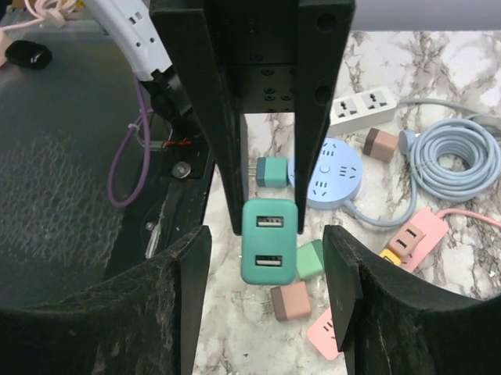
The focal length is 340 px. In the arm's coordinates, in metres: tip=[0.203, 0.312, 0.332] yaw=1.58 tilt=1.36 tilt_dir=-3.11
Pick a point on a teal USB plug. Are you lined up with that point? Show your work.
Teal USB plug: at (268, 214)
Going straight down, the gripper lands at: (269, 237)
Error right in the image ≈ -0.001 m
Error up in the image ≈ 0.010 m
Image right, in the arm's axes = (cos(yaw), sin(yaw)) = (cos(1.58), sin(1.58)) = (-0.009, 1.000)
Image up, in the arm's axes = (-sin(yaw), cos(yaw)) = (-1.000, -0.009)
Move = error right * image right + error up * image up = -0.001 * (-0.009, 1.000) + 0.010 * (-1.000, -0.009) = (-0.010, -0.001) m
New position = tip + move = (0.203, 0.312) + (-0.010, -0.001) = (0.193, 0.311) m
Distance to move = sqrt((-0.010)^2 + (-0.001)^2) = 0.010 m
Lined up (within 0.02 m)? 0.010 < 0.02, so yes
